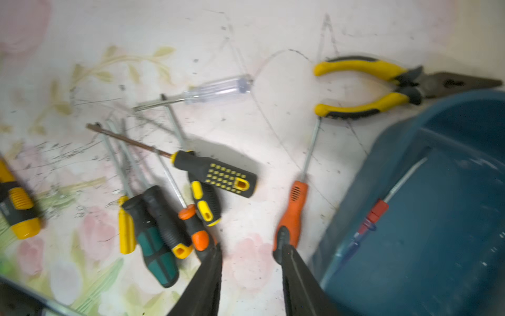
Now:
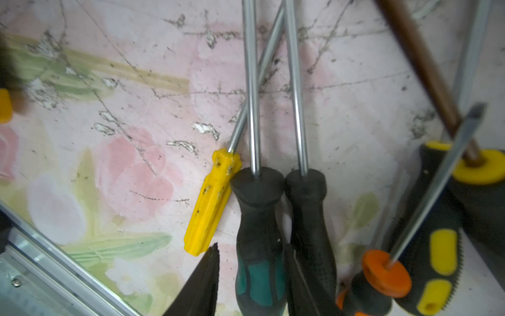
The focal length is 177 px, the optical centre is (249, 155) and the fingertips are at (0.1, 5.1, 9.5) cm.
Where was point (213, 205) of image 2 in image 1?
[123, 221]
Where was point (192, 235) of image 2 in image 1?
[121, 242]
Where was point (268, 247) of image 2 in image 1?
[142, 225]
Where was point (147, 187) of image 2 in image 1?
[104, 234]
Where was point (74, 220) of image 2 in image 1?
[75, 279]
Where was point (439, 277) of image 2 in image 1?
[199, 200]
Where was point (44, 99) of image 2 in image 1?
[53, 215]
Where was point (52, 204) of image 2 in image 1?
[62, 274]
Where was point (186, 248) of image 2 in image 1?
[122, 252]
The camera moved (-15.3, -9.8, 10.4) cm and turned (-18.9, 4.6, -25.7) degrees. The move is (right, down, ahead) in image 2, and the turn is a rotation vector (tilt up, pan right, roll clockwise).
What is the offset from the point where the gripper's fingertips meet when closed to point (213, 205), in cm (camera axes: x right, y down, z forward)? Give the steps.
In image 1: (123, 221)
Lens distortion: small
With the camera's turn undone = (123, 221) rotated by (18.9, -4.6, 25.7) degrees = (98, 98)
Shift in x = 98 − 213 = -115 px
Pixels from centre = 98 − 249 = -151 px
Depth = (focal length × move right − pixels from centre × move ahead) ÷ shift = (177 × (-15.3) − (-151) × 10.4) ÷ (-115) = (-2708.1 − (-1570.4)) ÷ (-115) = -1137.7 ÷ (-115) = 9.9 cm
Right of the camera ≈ -2.0 cm
Down from the camera ≈ 2.6 cm
Offset = (right, down, depth) − fingertips = (-2.0, 2.6, 9.9) − (0.1, 5.1, 9.5) = (-2.1, -2.5, 0.4) cm
If I closed now, would that point be between the fingertips? no
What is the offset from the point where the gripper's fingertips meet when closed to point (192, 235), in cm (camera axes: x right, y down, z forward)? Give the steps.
In image 1: (121, 242)
Lens distortion: small
With the camera's turn undone = (121, 242) rotated by (18.9, -4.6, 25.7) degrees = (92, 117)
Shift in y = 117 − 235 = -118 px
Pixels from centre = 117 − 155 = -38 px
Depth = (focal length × move down − pixels from centre × move ahead) ÷ shift = (177 × (-9.8) − (-38) × 10.4) ÷ (-118) = (-1734.6 − (-395.2)) ÷ (-118) = -1339.4 ÷ (-118) = 11.4 cm
Right of the camera ≈ -3.7 cm
Down from the camera ≈ 4.8 cm
Offset = (right, down, depth) − fingertips = (-3.7, 4.8, 11.4) − (0.1, 5.1, 9.5) = (-3.8, -0.3, 1.9) cm
If I closed now, would that point be between the fingertips? no
